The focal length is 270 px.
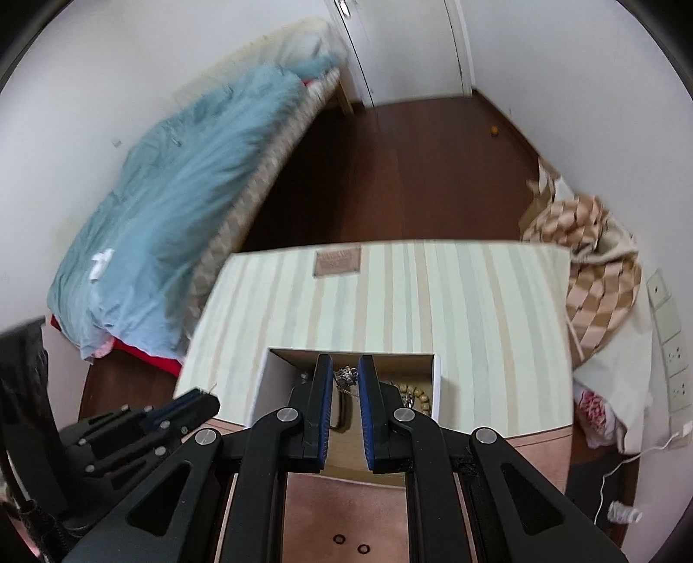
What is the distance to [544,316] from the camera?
260mm

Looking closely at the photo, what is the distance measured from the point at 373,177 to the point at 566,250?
3.552 ft

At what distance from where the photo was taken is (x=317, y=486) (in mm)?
243

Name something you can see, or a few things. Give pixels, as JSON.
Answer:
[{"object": "crumpled tan checked cloth", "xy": [594, 277]}]

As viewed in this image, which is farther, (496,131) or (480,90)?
(480,90)

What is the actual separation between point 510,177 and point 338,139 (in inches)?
45.08

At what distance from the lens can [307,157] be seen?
1.573m

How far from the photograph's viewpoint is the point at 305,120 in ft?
3.192

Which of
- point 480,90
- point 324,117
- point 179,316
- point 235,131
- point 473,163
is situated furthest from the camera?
point 324,117

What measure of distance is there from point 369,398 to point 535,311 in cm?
29.0

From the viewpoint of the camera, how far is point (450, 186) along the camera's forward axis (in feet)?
3.460

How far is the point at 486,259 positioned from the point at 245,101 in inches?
47.26

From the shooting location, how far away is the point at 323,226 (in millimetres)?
1146

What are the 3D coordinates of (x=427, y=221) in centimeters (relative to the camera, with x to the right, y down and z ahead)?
(32.4, -28.5, 98.7)

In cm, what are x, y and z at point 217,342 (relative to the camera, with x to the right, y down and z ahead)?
(-20.6, 7.9, 39.5)

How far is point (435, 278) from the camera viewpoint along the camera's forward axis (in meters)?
0.337

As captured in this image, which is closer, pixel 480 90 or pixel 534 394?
pixel 534 394

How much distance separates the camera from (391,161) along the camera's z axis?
50.30 inches
